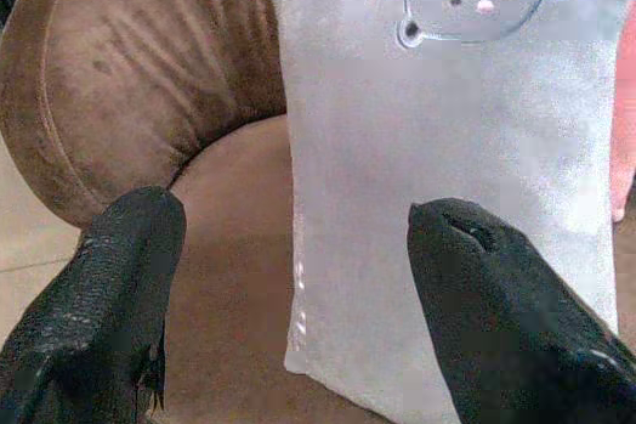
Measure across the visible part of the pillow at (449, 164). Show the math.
Actual span ≈ 22.4 cm
Endpoints: (293, 172), (609, 157)
Span in pixels = √((609 − 293)² + (172 − 157)²) = 316 px
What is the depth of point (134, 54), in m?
0.644
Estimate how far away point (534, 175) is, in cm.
30.8
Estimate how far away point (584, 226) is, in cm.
31.3
